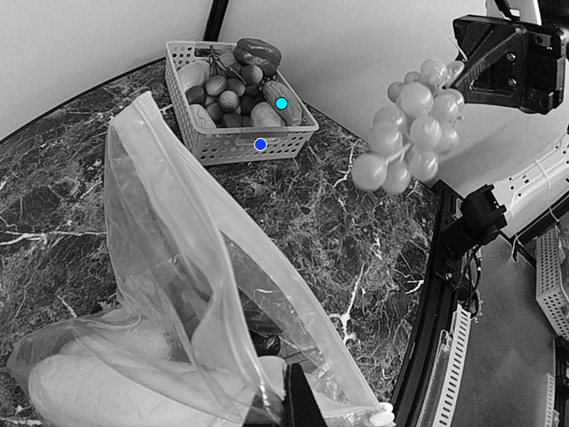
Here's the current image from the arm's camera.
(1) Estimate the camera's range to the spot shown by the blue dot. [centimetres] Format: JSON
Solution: {"result_cm": 46.5}
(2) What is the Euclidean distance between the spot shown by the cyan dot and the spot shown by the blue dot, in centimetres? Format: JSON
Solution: {"result_cm": 8.9}
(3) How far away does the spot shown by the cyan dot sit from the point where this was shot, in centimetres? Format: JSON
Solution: {"result_cm": 49.2}
